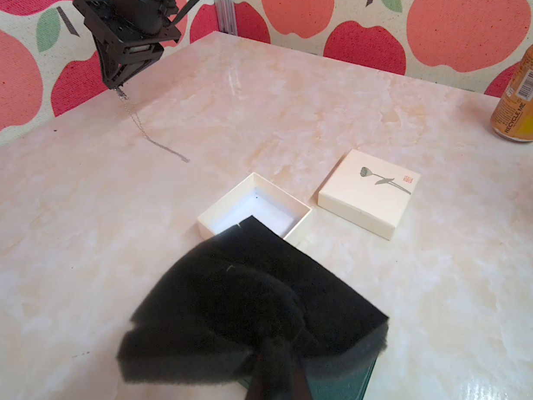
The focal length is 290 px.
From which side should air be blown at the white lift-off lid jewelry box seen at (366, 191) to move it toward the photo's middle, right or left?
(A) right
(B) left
A
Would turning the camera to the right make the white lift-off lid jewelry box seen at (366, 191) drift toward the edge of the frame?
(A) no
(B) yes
A
